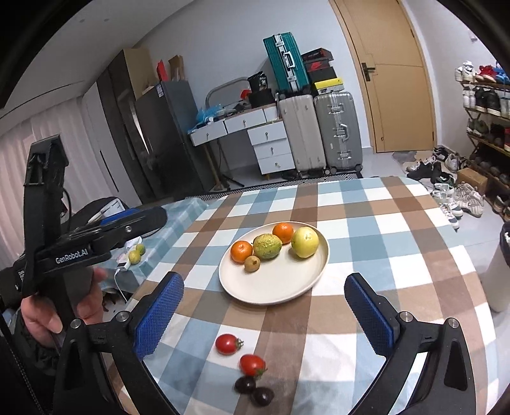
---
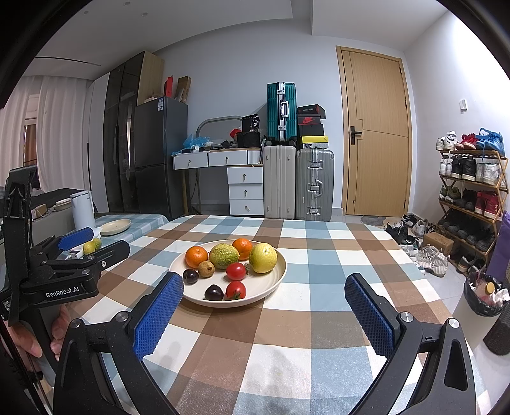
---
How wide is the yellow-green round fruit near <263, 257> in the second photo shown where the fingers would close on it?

Approximately 4.8 centimeters

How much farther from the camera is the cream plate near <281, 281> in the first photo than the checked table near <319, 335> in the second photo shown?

11.3 centimeters

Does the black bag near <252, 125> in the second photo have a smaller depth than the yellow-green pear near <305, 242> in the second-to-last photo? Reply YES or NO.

NO

